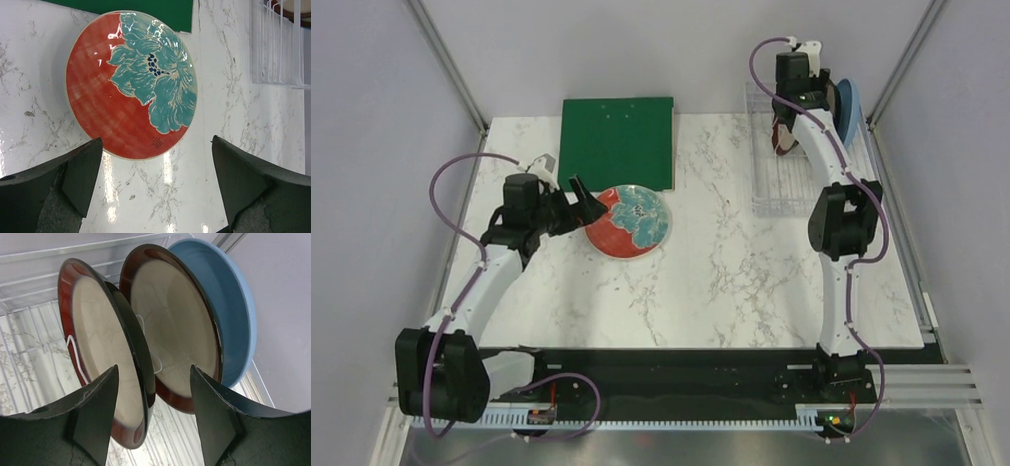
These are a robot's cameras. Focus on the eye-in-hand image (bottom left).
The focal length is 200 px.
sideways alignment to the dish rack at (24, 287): 170 millimetres left
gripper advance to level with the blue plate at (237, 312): 64 millimetres
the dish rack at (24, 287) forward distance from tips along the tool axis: 145 millimetres
